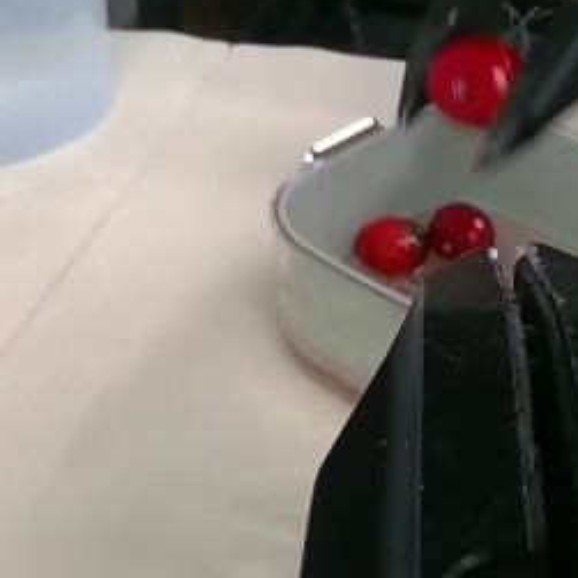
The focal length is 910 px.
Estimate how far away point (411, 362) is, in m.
0.07
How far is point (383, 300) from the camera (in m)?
0.30
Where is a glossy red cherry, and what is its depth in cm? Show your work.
Position in the image: (473, 72)
Opposite edges: (451, 119), (488, 37)
Size in the image = √((488 - 451)² + (119 - 37)²) = 90 px
Actual size ≈ 2.8 cm
Distance = focal length · actual size / size in the image = 910 · 2.8 / 90 = 28.3 cm
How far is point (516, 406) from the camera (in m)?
0.07
